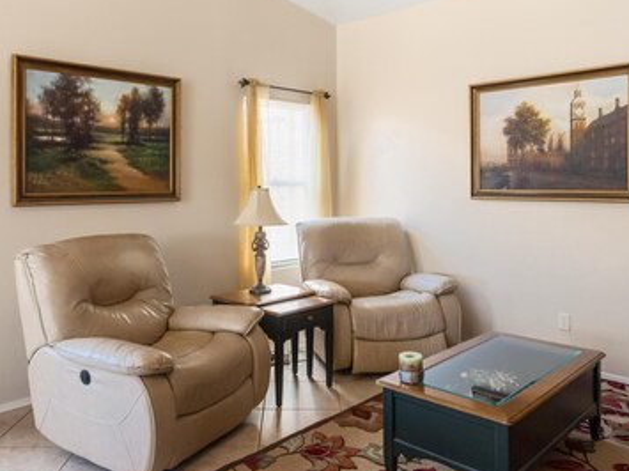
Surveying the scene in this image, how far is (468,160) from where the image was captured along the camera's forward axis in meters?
4.35

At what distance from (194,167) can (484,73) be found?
7.89 ft

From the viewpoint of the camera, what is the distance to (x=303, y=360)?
4.23 metres

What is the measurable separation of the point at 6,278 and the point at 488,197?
3469 mm

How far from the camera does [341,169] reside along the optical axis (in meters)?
5.21

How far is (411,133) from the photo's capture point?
4.67 m

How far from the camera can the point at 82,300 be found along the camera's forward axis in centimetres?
274

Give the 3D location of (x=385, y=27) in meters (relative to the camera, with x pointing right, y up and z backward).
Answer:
(0.64, 1.91, -4.76)

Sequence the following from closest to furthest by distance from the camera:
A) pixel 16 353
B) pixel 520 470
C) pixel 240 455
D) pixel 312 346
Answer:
pixel 520 470 < pixel 240 455 < pixel 16 353 < pixel 312 346

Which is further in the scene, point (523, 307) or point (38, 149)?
point (523, 307)

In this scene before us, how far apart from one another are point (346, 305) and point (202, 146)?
5.37 feet

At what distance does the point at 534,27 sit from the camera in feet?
12.9

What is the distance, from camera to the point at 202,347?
279 cm

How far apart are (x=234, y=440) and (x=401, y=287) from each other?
194 cm

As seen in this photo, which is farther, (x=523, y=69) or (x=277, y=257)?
(x=277, y=257)

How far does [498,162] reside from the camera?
419 cm

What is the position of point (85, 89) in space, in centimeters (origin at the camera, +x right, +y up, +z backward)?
(-151, 97, -335)

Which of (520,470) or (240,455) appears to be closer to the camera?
(520,470)

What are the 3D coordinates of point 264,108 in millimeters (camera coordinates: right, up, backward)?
(-432, 1090, -4453)

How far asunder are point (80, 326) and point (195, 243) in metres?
1.51

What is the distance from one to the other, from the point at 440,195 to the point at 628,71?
5.21ft

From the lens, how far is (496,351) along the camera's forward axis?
294 centimetres

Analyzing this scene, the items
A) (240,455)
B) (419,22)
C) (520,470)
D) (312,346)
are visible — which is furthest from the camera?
(419,22)
